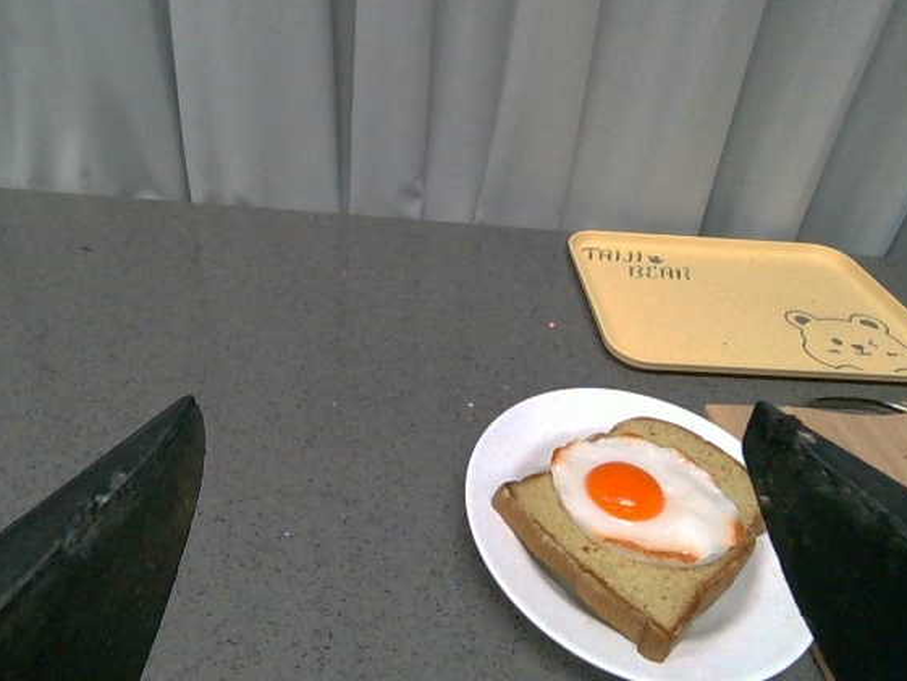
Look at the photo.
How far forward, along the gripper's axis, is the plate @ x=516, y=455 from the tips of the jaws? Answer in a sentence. To be level with the plate @ x=516, y=455, the gripper must still advance 9.2 inches.
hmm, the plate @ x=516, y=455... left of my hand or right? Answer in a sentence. Relative to the gripper, the plate @ x=516, y=455 is on the right.
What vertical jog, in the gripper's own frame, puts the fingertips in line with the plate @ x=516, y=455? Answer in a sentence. The TCP, moving up or down in the tool frame to center on the plate @ x=516, y=455, needs to go 8.9 inches down.
